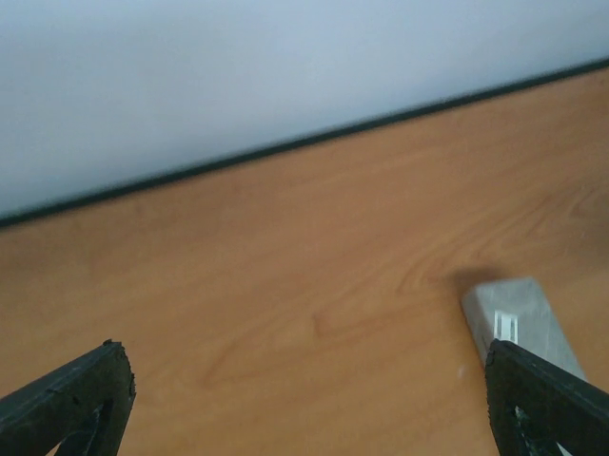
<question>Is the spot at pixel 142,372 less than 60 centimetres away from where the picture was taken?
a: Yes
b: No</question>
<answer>a</answer>
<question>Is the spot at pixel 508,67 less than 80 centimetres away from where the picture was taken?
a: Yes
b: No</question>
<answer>a</answer>
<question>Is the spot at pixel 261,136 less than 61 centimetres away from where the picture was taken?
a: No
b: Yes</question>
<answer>b</answer>
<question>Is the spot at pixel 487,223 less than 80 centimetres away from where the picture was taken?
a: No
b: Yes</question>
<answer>b</answer>
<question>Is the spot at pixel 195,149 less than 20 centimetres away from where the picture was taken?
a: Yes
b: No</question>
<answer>b</answer>
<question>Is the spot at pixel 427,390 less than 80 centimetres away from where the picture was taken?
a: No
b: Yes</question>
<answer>b</answer>
